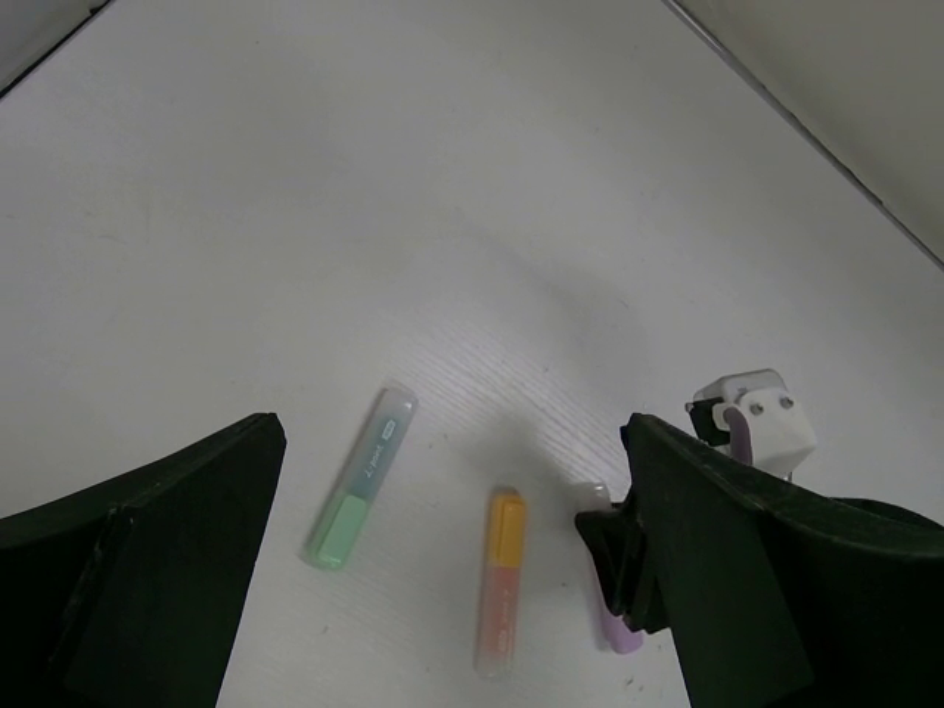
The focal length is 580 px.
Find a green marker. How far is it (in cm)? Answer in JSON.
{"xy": [332, 539], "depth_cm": 34.6}
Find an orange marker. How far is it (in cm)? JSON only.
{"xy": [506, 515], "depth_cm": 38.3}
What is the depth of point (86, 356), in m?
0.33
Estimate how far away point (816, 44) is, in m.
0.51
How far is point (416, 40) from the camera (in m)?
0.43
